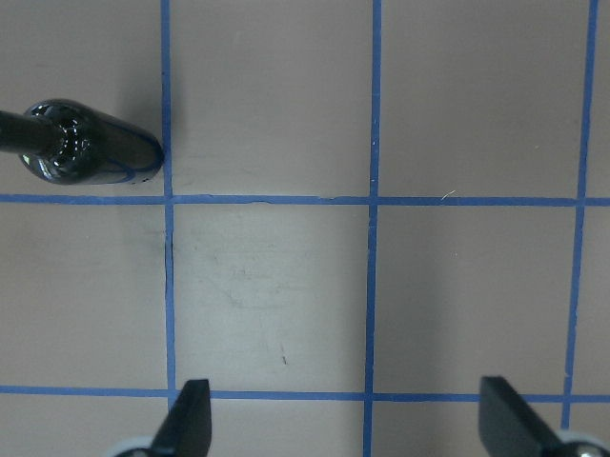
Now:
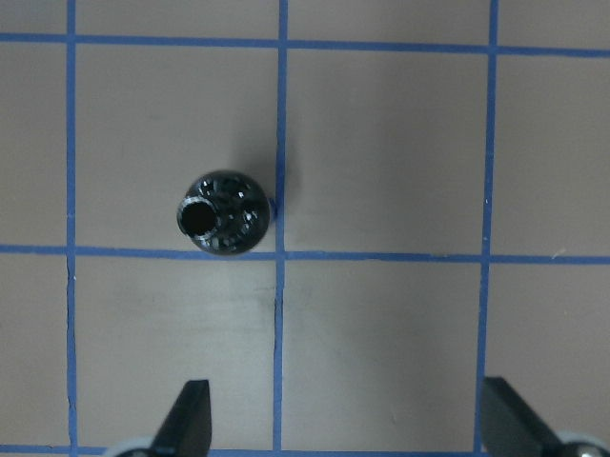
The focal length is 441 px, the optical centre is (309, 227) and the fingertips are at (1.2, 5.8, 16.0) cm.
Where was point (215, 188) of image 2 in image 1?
[48, 112]
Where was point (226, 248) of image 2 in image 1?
[66, 174]
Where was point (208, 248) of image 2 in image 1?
[50, 177]
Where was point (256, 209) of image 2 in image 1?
[89, 138]
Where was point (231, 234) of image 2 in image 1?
[61, 159]
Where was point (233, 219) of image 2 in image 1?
[62, 143]
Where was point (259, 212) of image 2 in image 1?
[93, 141]
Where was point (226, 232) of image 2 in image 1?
[52, 156]
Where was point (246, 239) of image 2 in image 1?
[82, 164]
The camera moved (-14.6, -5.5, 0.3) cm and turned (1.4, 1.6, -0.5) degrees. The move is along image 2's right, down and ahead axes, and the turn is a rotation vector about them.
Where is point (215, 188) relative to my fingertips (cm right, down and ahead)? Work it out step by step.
Same point in image 1: (48, 112)
Lens distortion: small
With the camera's turn undone = (48, 112) rotated by (-1.4, -1.6, 0.5) degrees = (34, 119)
Parallax in x = 34 - 215 = -181 px
Pixels from centre = 34 - 309 = -275 px
Depth = (focal length * move right - pixels from centre * move ahead) / parallax = (441 * (-14.6) - (-275) * 0.3) / (-181) = (-6438.6 - (-82.5)) / (-181) = -6356.1 / (-181) = 35.1 cm
Right of the camera = (x - centre x) * depth / focal length = (215 - 309) * 35.1 / 441 = -7.5 cm
Down from the camera = (y - centre y) * depth / focal length = (188 - 227) * 35.1 / 441 = -3.1 cm
From the fingertips = (right, down, depth) - fingertips = (-7.5, -3.1, 35.1) - (1.2, 5.8, 16.0) = (-8.7, -8.9, 19.1) cm
Between the fingers? no
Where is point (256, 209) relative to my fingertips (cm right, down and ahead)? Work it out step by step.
Same point in image 1: (89, 138)
Lens distortion: small
With the camera's turn undone = (89, 138) rotated by (-1.4, -1.6, 0.5) degrees = (75, 146)
Parallax in x = 75 - 256 = -181 px
Pixels from centre = 75 - 309 = -234 px
Depth = (focal length * move right - pixels from centre * move ahead) / parallax = (441 * (-14.6) - (-234) * 0.3) / (-181) = (-6438.6 - (-70.2)) / (-181) = -6368.4 / (-181) = 35.2 cm
Right of the camera = (x - centre x) * depth / focal length = (256 - 309) * 35.2 / 441 = -4.2 cm
Down from the camera = (y - centre y) * depth / focal length = (209 - 227) * 35.2 / 441 = -1.4 cm
From the fingertips = (right, down, depth) - fingertips = (-4.2, -1.4, 35.2) - (1.2, 5.8, 16.0) = (-5.4, -7.2, 19.2) cm
Between the fingers? no
